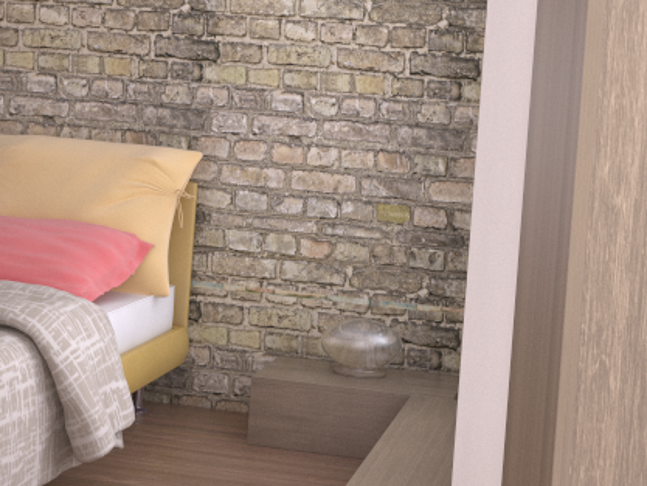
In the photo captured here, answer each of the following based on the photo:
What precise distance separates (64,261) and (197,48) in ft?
3.42

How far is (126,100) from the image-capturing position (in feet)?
17.5

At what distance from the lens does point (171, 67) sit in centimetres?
528

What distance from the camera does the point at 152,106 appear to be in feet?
17.4

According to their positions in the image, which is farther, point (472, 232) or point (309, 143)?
point (309, 143)

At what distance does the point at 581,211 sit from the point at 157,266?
3.21 metres

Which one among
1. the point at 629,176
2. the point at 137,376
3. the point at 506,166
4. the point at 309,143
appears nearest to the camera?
the point at 629,176

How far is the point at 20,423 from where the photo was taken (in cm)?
377

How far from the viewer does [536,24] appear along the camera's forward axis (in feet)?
6.65

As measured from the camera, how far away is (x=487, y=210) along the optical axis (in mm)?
2189

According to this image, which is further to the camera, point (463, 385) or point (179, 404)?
point (179, 404)

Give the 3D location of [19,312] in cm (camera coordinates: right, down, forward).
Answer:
(-86, 19, 392)

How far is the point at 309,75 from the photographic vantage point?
5168mm

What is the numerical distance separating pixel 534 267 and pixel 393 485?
5.73ft

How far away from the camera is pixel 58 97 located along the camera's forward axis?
5.39 m

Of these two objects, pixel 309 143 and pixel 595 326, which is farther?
pixel 309 143

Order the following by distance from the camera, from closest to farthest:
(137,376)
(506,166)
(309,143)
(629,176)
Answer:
(629,176)
(506,166)
(137,376)
(309,143)

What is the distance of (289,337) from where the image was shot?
5.28 meters

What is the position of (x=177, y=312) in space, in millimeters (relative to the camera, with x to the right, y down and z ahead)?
(-559, 264, 5335)

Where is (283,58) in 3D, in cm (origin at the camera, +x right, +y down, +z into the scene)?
(-15, -70, 518)

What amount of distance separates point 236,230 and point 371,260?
21.0 inches

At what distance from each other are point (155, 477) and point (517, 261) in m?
2.55

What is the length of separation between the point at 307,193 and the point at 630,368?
10.6 feet
